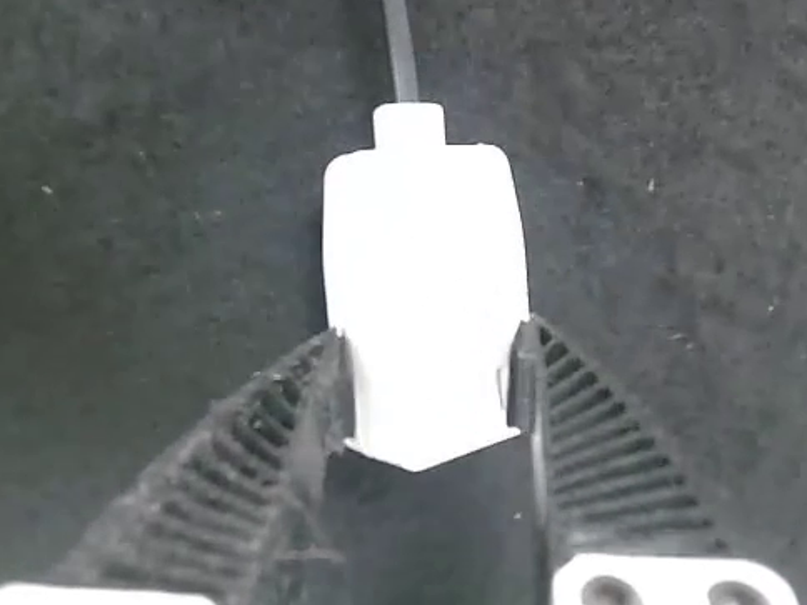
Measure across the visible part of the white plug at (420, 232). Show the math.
Physical span ≈ 5.7 cm
Edges: (409, 102), (442, 462)
Span in pixels = √((442 - 409)² + (462 - 102)²) = 362 px
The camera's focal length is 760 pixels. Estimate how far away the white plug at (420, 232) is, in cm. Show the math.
Depth = focal length · physical span / span in pixels = 760 · 5.7 / 362 = 12.0 cm
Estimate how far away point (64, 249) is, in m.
0.129
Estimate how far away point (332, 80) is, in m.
0.135
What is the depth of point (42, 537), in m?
0.130
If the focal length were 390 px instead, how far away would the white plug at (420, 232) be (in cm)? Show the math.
Depth = focal length · physical span / span in pixels = 390 · 5.7 / 362 = 6.1 cm
